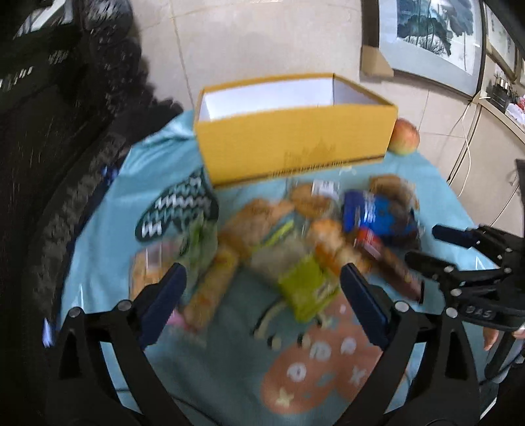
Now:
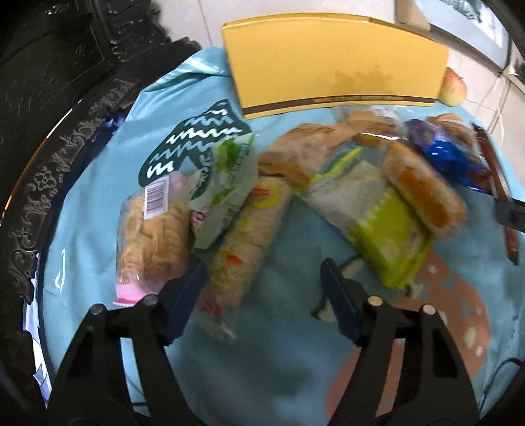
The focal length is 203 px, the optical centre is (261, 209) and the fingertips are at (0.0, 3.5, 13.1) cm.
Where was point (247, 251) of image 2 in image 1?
[211, 295]
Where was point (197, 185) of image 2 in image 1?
[180, 251]
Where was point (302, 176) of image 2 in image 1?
[246, 247]
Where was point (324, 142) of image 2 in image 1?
[265, 220]
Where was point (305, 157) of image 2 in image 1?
[251, 232]
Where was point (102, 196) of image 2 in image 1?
[107, 244]
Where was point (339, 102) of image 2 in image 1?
[290, 173]
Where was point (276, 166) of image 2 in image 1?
[231, 240]
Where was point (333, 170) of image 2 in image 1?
[270, 241]
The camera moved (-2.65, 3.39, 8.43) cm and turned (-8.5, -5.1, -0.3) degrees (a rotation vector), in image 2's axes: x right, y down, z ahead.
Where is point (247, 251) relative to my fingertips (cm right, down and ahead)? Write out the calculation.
Match in image 1: (211, 295)
Lens distortion: too large to triangulate
Estimated depth: about 11.9 cm
Right of the camera: about -0.9 cm
Down from the camera: about 2.6 cm
From the fingertips = (right, down, depth) - fingertips = (-0.9, 2.6, 11.9) - (0.0, 3.5, 13.1) = (-0.9, -0.9, -1.2) cm
Between the fingers? maybe
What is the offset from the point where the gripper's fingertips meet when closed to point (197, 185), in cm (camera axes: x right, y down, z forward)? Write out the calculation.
Match in image 1: (180, 251)
Lens distortion: too large to triangulate
Estimated depth: about 15.6 cm
Right of the camera: about -5.1 cm
Down from the camera: about -1.9 cm
From the fingertips = (right, down, depth) - fingertips = (-5.1, -1.9, 15.6) - (0.0, 3.5, 13.1) = (-5.1, -5.4, 2.5) cm
Between the fingers? no
